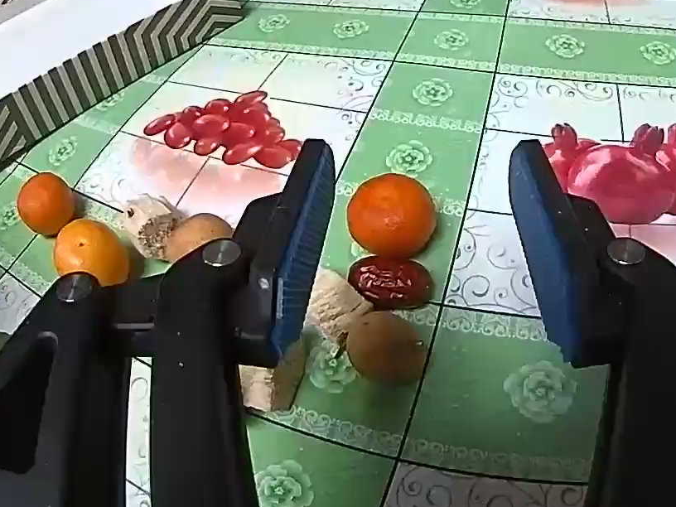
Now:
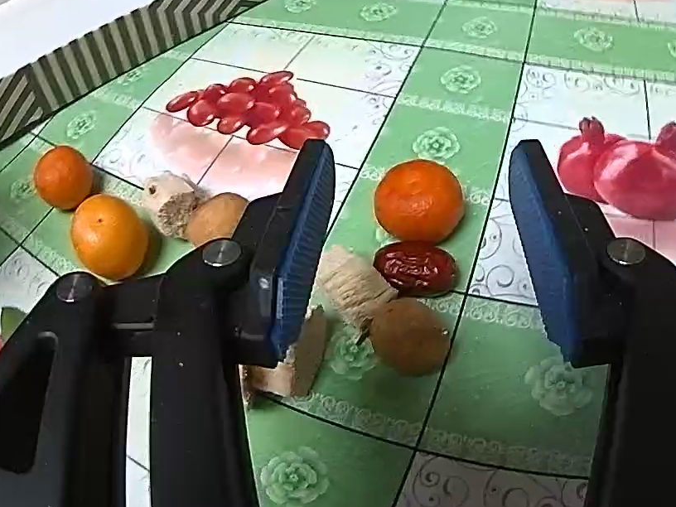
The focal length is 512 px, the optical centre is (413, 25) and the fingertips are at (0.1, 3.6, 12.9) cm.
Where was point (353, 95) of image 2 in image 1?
[326, 112]
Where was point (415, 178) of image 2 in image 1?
[387, 192]
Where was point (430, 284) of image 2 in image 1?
[405, 296]
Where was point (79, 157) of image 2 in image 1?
[60, 183]
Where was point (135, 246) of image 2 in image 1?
[117, 267]
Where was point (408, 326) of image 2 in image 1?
[383, 339]
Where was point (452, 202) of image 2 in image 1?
[424, 215]
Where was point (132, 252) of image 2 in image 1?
[114, 272]
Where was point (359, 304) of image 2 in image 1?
[334, 318]
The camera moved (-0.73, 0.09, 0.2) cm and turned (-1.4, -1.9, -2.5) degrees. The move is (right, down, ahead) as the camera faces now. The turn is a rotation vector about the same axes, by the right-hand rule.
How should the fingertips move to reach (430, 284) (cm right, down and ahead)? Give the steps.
Match in image 1: (405, 296)
Lens distortion: too large to triangulate
Estimated depth ≈ 15.9 cm
Right of the camera ≈ 0.6 cm
Down from the camera ≈ 8.8 cm
From the fingertips = (right, down, depth) − fingertips = (0.6, 8.8, 15.9) − (0.1, 3.6, 12.9) = (0.5, 5.2, 3.0) cm
Between the fingers? no
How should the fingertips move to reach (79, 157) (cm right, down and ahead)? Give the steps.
Match in image 1: (60, 183)
Lens distortion: too large to triangulate
Estimated depth ≈ 20.0 cm
Right of the camera ≈ -15.9 cm
Down from the camera ≈ 6.3 cm
From the fingertips = (right, down, depth) − fingertips = (-15.9, 6.3, 20.0) − (0.1, 3.6, 12.9) = (-16.0, 2.7, 7.1) cm
Between the fingers? no
